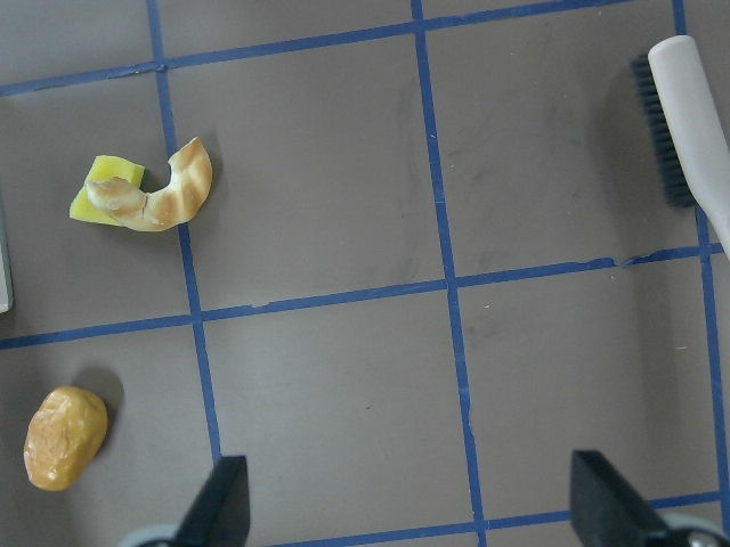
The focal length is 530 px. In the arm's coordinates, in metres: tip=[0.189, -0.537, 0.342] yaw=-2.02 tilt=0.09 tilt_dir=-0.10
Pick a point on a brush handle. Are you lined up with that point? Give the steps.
Brush handle: pixel (688, 105)
Going straight down, the gripper lands at: (393, 332)
Offset right in the image: about 0.251 m
Offset up in the image: about 0.194 m
Image right, in the arm's axes = (cos(yaw), sin(yaw)) = (cos(-2.02), sin(-2.02)) = (-0.434, -0.901)
Image up, in the arm's axes = (-sin(yaw), cos(yaw)) = (0.901, -0.434)
Move = offset right * image right + offset up * image up = 0.251 * (-0.434, -0.901) + 0.194 * (0.901, -0.434) = (0.066, -0.310) m
Goal = tip + move = (0.189, -0.537) + (0.066, -0.310) = (0.255, -0.847) m
Distance to move = sqrt(0.066^2 + (-0.310)^2) = 0.317 m
Lined up (within 0.02 m)? 0.317 >= 0.02, so no
